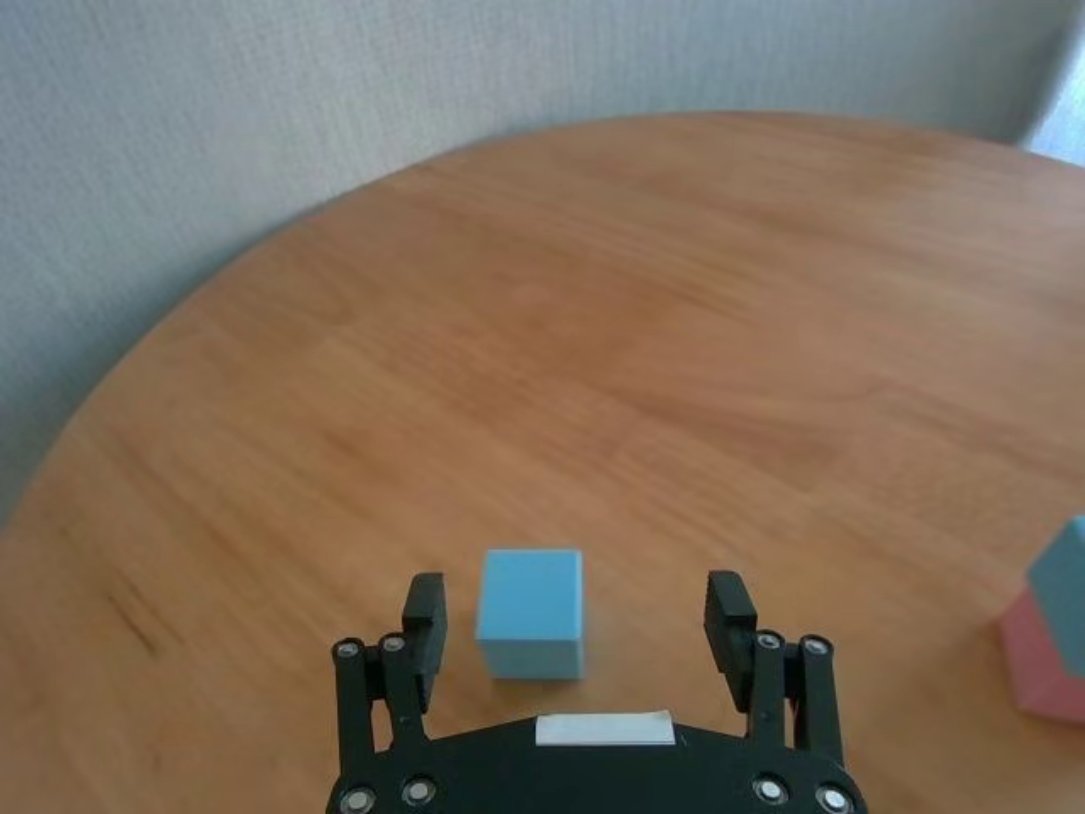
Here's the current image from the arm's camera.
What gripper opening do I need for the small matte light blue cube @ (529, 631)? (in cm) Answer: 3.1 centimetres.
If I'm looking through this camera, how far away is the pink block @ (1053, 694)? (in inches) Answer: 7.0 inches.
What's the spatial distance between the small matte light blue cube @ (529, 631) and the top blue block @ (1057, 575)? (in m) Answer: 0.142 metres.
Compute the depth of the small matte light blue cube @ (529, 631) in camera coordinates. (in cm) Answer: 19.3 centimetres.
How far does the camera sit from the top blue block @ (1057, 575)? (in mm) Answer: 175 millimetres.
